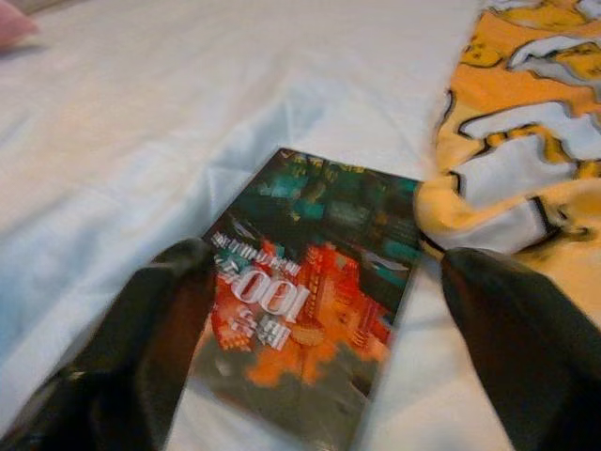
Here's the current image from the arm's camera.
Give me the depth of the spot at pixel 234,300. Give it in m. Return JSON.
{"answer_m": 0.219}
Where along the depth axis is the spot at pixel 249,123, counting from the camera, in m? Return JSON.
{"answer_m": 0.367}
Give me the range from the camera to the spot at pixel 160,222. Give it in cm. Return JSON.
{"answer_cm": 27.8}
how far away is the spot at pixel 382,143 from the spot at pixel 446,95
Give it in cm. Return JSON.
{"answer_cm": 10.0}
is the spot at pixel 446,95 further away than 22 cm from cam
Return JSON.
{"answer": true}
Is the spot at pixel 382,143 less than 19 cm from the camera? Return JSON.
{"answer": false}
